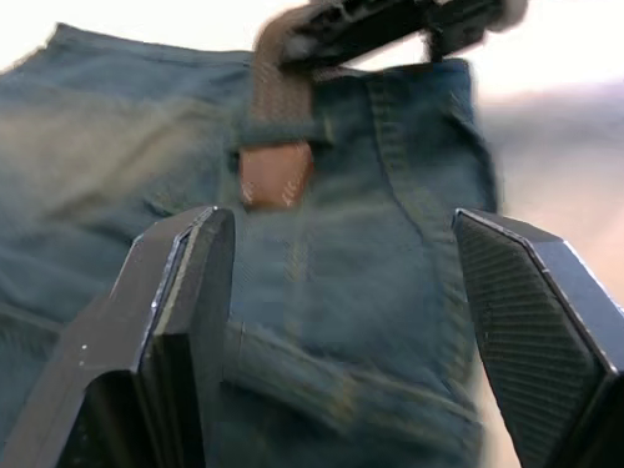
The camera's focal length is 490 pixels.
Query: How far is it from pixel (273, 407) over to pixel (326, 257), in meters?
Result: 0.064 metres
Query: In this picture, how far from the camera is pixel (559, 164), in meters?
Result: 0.223 metres
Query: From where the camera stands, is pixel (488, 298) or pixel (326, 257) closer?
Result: pixel (488, 298)
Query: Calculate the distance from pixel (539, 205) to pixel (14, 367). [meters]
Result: 0.213 metres
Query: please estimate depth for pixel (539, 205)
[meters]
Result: 0.206 metres
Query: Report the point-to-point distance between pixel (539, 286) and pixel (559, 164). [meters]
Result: 0.182 metres
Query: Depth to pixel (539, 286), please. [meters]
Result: 0.066 metres
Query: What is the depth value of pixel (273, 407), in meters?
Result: 0.146 metres
